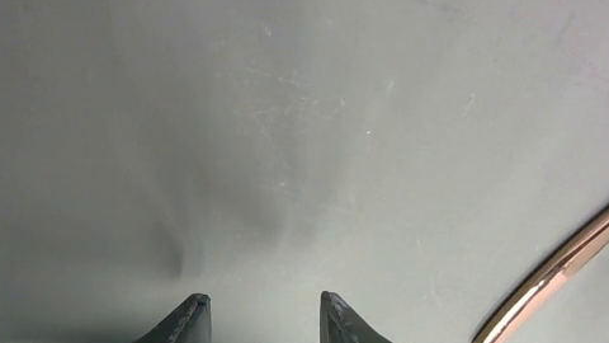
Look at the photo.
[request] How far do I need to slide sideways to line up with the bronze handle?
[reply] Roughly 14.2 cm to the right.
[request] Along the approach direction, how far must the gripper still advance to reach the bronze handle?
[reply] 5.7 cm or so.
